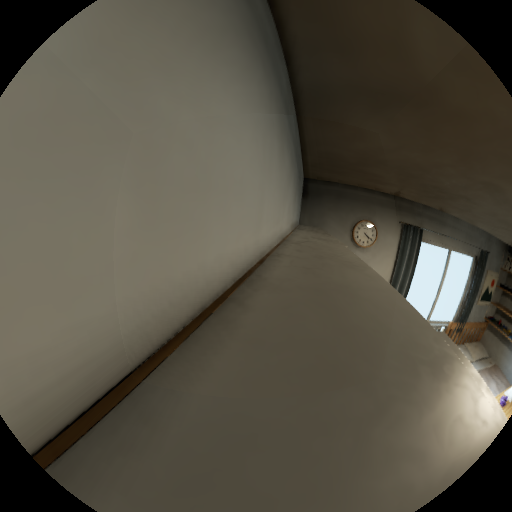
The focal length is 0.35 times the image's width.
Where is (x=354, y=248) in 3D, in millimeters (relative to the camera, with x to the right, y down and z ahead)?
(1083, -82, 1794)

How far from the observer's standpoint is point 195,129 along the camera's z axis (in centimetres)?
9.3

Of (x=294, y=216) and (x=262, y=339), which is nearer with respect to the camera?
(x=262, y=339)

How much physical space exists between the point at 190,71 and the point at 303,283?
9.75 inches

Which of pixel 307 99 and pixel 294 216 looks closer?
pixel 307 99

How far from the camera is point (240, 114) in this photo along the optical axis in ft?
0.477

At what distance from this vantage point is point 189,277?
123mm

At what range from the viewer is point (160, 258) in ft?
0.301

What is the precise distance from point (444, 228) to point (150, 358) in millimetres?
2770

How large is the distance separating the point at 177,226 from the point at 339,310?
16.4 centimetres

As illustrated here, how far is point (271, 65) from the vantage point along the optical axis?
192mm

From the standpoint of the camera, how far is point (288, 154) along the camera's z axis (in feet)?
1.625

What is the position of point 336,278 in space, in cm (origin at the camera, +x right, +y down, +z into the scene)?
(12.5, 3.5, 26.2)

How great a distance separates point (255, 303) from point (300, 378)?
0.092 meters

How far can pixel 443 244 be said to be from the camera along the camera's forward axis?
1.437m

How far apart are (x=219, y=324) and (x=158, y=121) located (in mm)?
139

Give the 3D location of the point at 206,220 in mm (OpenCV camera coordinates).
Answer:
(-38, -27, 134)

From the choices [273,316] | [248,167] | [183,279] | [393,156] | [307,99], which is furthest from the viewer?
[393,156]

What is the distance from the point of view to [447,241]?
4.522 feet

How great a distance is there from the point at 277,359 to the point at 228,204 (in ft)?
0.450

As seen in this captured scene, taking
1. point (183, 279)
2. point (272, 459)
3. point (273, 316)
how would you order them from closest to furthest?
point (272, 459), point (183, 279), point (273, 316)

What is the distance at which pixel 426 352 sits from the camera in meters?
0.087

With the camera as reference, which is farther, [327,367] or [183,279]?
[183,279]
